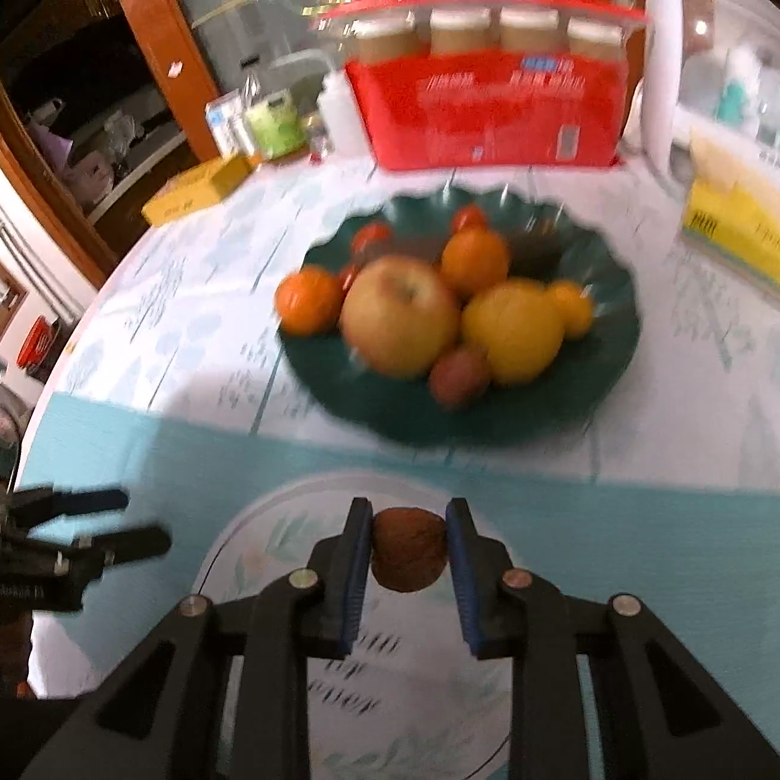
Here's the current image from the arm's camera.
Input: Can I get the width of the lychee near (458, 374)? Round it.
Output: Approximately 3 centimetres
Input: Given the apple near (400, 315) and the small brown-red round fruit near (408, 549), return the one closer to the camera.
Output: The small brown-red round fruit
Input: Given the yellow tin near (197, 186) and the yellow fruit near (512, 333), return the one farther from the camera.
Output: The yellow tin
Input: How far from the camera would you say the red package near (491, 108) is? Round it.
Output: Approximately 26 centimetres
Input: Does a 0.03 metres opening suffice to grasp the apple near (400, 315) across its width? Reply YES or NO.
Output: NO
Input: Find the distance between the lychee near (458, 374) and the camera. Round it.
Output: Approximately 18 centimetres
